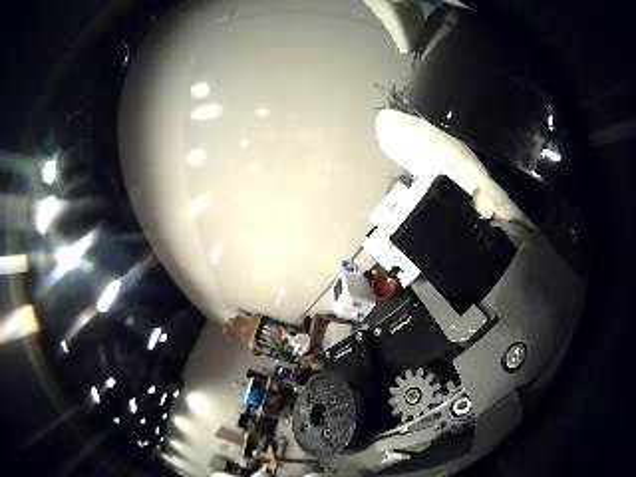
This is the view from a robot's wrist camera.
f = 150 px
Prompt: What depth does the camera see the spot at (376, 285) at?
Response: 0.68m.

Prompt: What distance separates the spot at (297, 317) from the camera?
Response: 1.82m.

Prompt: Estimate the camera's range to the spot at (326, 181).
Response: 0.69m.

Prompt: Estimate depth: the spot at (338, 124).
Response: 0.52m.

